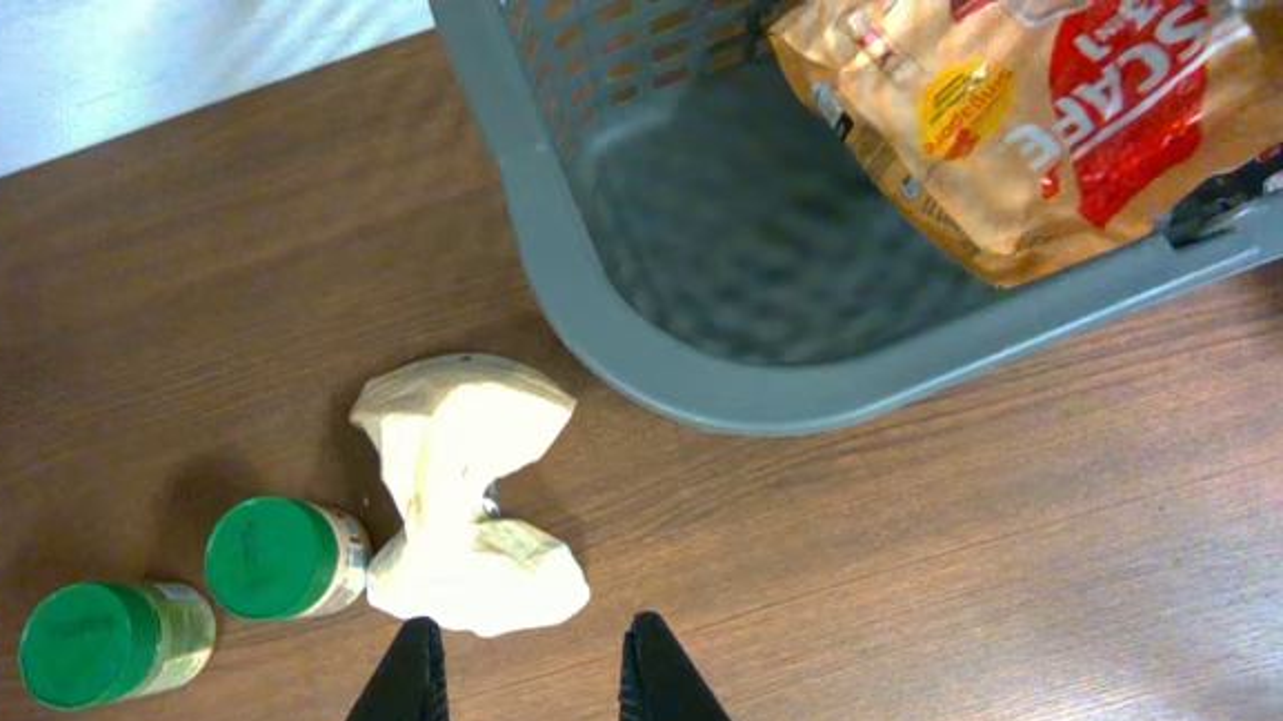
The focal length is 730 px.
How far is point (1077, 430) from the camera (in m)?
0.439
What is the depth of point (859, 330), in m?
0.445
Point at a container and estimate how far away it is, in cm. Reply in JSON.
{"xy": [118, 637], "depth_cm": 38.4}
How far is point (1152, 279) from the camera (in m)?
0.183
